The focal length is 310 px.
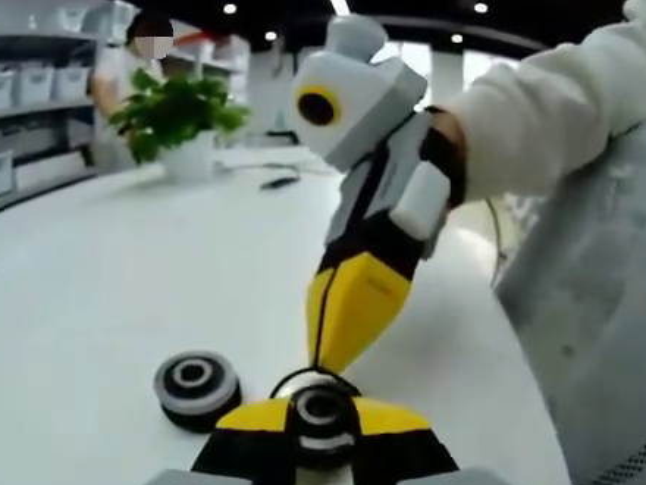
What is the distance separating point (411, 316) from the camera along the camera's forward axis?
0.717ft

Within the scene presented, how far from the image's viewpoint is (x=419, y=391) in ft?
0.494

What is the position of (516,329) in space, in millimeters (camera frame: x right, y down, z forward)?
(177, 78, 239)

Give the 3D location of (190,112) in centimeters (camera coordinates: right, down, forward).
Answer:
(-31.0, -30.9, 64.4)

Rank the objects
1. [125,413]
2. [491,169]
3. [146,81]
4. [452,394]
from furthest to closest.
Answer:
[146,81]
[491,169]
[452,394]
[125,413]

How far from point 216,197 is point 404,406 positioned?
0.513 meters

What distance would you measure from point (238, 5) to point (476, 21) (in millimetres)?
3361

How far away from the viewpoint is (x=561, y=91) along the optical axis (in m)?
0.172

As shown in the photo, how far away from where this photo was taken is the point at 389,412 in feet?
0.291

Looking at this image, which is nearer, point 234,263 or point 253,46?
point 234,263

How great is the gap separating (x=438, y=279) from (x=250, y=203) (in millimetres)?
346

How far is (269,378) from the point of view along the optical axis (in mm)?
159

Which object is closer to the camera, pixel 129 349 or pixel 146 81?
pixel 129 349

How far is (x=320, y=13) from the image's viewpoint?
3.793m

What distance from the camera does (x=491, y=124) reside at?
0.604ft

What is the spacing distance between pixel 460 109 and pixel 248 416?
0.216 m

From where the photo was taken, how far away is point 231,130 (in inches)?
28.92
